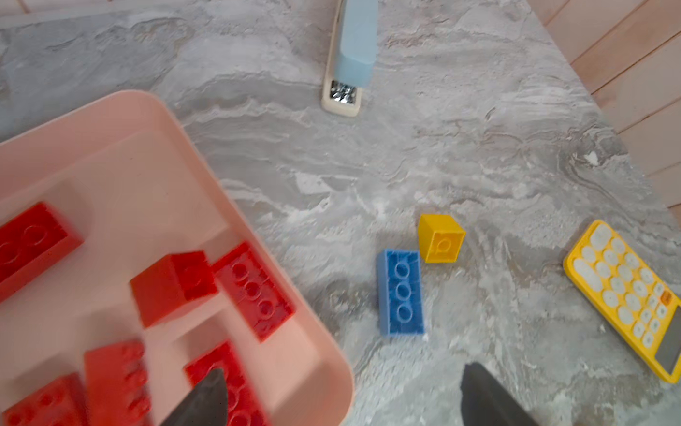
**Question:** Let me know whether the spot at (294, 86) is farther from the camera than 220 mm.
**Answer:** Yes

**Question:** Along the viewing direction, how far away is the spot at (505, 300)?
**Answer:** About 315 mm

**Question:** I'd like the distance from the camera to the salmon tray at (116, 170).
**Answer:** About 261 mm

